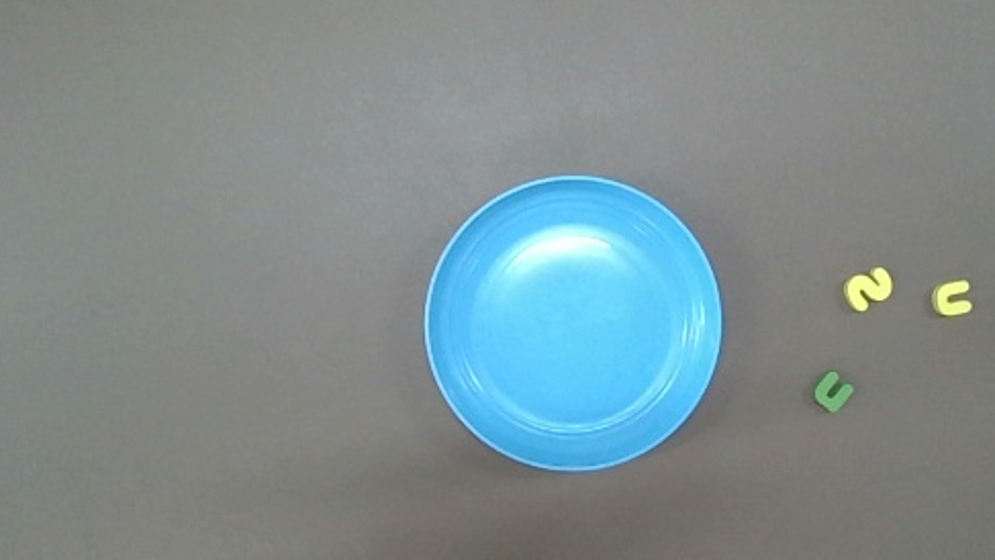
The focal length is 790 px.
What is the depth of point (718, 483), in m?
0.572
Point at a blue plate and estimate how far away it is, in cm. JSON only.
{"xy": [573, 305], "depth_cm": 54.4}
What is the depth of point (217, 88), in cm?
52.3
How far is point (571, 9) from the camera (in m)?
0.527
